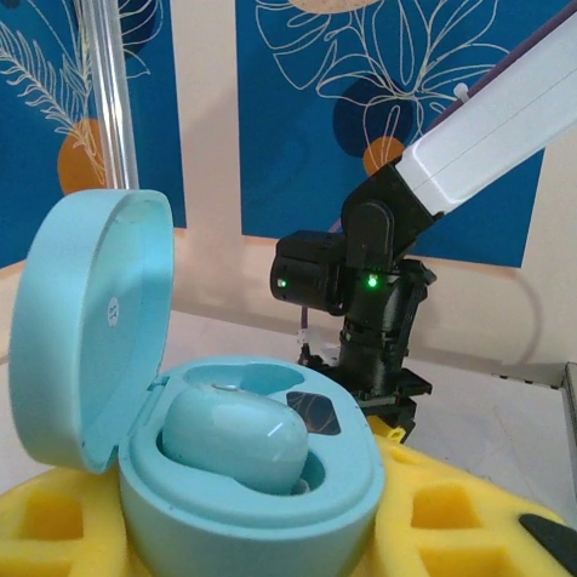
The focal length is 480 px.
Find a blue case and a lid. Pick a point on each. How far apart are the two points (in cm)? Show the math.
Blue case: at (251, 509), depth ≈ 5.6 cm
Lid: at (93, 327), depth ≈ 7.6 cm
Difference across the image ≈ 3.2 cm
Depth difference = 7.6 - 5.6 = 2.0 cm
Distance = sqrt(difference across the image^2 + depth difference^2) = sqrt(3.2^2 + 2.0^2) = 3.8 cm
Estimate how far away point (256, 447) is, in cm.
6.4
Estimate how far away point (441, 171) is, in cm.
33.6
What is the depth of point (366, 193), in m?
0.37
